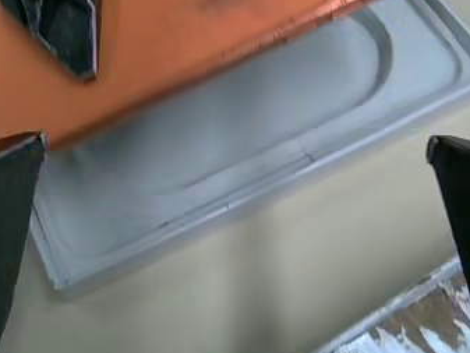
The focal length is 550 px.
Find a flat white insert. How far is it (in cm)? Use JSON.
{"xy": [373, 70], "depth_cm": 21.3}
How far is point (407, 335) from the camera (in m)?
0.16
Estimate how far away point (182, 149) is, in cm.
20.0
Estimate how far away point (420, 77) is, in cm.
21.0
